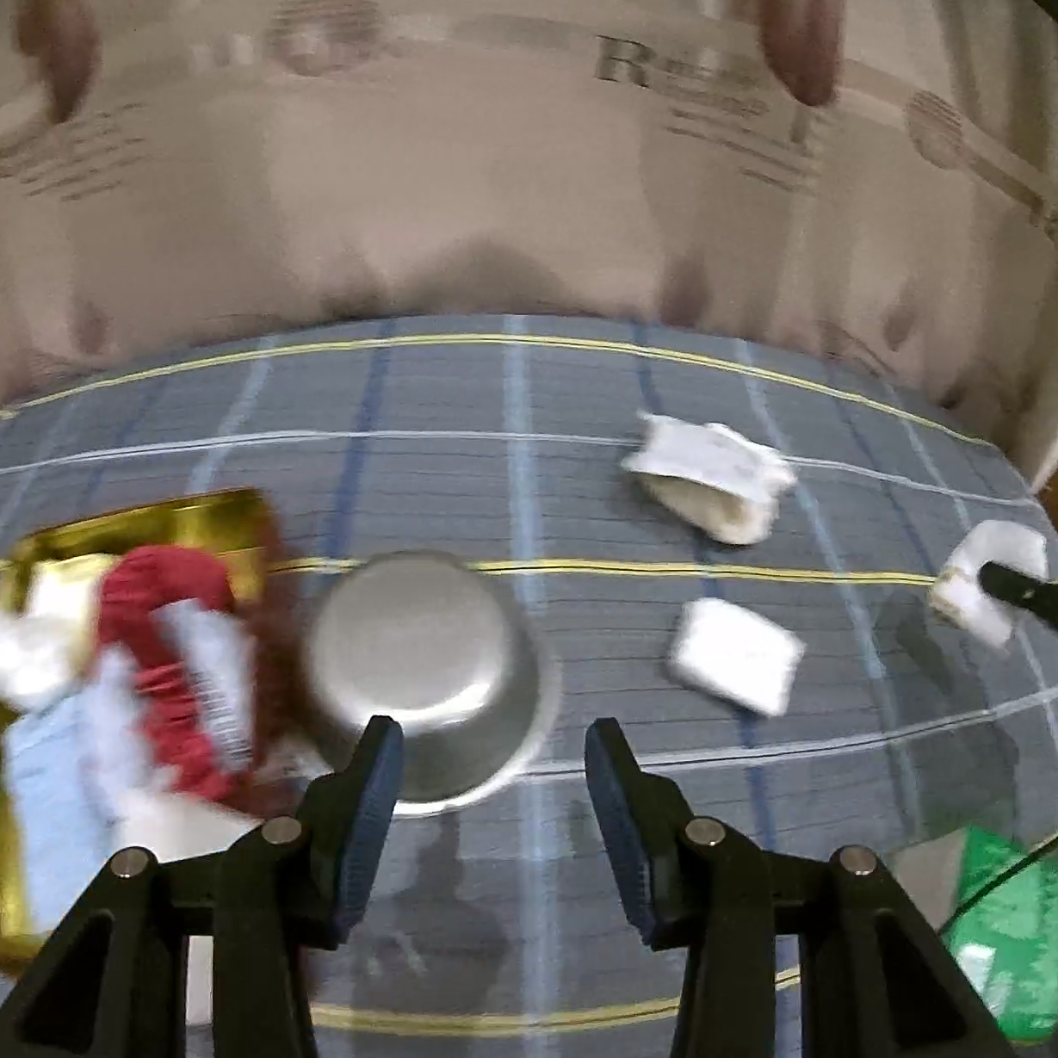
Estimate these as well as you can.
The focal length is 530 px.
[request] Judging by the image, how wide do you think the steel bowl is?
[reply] 99 millimeters
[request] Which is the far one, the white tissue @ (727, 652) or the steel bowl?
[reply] The white tissue
